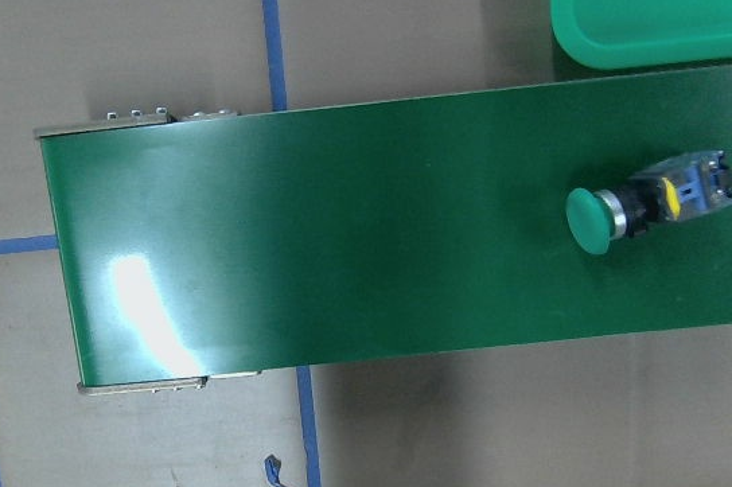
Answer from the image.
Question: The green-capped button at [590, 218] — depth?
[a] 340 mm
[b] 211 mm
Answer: a

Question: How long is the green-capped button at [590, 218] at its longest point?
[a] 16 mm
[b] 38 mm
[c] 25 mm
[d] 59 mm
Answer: b

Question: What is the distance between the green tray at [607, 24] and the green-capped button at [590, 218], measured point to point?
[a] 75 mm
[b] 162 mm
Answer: b

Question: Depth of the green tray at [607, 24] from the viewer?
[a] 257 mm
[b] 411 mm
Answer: b

